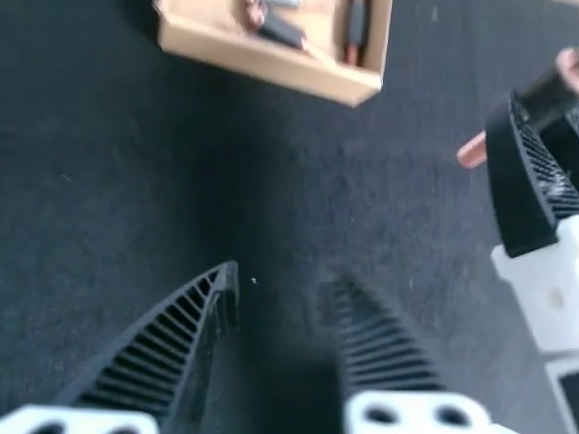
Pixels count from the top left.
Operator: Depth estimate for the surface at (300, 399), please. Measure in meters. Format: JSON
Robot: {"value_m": 0.301}
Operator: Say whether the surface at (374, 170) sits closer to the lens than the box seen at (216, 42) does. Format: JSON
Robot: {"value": false}
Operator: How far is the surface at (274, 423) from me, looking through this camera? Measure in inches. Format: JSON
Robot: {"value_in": 11.5}
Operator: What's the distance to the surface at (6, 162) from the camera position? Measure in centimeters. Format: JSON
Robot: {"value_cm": 26.2}
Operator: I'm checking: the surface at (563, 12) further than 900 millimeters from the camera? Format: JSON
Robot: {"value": false}
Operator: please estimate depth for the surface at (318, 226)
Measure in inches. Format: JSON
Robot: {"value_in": 12.7}
